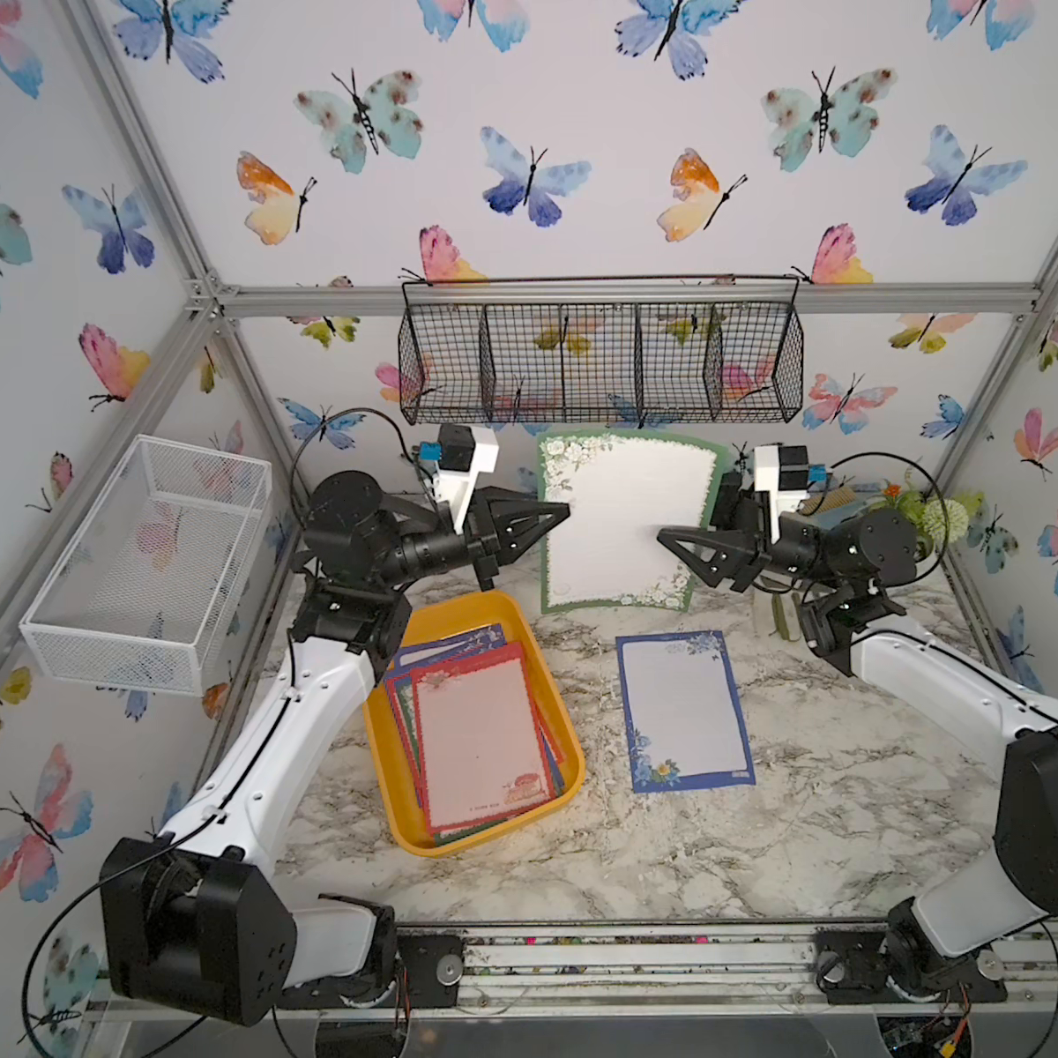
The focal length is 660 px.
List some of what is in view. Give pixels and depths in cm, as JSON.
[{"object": "yellow plastic storage tray", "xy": [493, 610], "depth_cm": 99.3}, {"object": "stack of stationery papers", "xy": [467, 693], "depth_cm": 97.3}]
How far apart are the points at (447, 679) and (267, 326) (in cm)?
59.8
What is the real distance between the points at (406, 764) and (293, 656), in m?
0.44
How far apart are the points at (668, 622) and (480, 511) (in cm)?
53.5
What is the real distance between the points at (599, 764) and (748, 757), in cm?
20.6
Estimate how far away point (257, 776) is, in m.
0.45
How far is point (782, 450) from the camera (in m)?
0.59
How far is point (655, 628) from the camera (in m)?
1.05
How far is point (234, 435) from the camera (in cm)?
106.5
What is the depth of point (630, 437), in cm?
58.5
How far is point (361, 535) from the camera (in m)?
0.53
